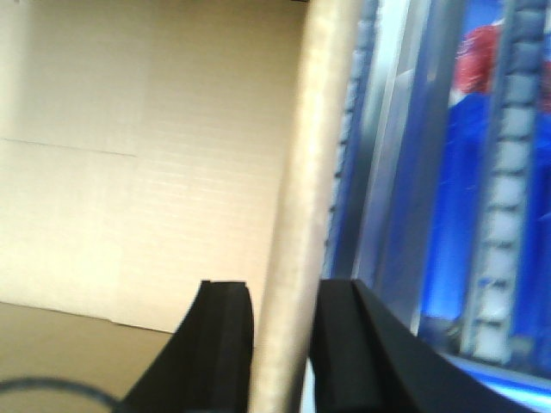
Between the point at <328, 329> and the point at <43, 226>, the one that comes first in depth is the point at <328, 329>.
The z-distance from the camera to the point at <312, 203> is 9cm.
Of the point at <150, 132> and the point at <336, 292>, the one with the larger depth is the point at <150, 132>.
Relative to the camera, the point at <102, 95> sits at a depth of 32cm.
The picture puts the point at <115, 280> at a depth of 32cm.
